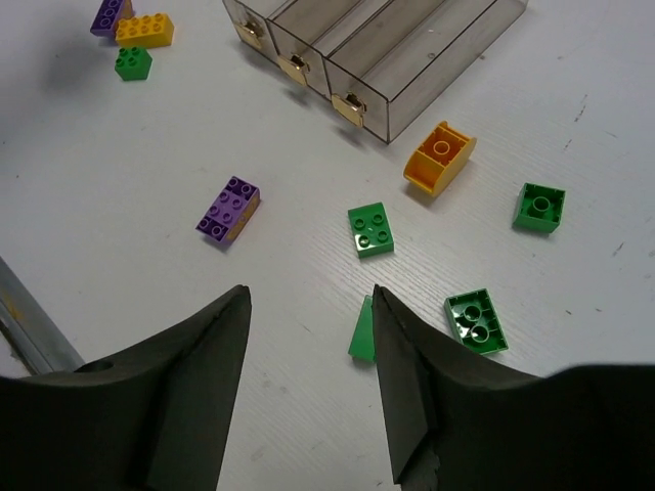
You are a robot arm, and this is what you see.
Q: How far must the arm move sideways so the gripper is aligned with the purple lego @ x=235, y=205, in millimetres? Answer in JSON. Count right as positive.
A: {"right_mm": -81}
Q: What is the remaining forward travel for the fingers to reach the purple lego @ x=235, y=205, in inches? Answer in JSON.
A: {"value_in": 7.4}
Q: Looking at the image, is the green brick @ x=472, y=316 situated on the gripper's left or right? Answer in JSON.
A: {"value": "right"}
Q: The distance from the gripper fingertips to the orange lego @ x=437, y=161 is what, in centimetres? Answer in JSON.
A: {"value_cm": 23.4}
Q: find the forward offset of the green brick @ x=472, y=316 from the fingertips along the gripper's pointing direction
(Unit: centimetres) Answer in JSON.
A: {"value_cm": 7.8}
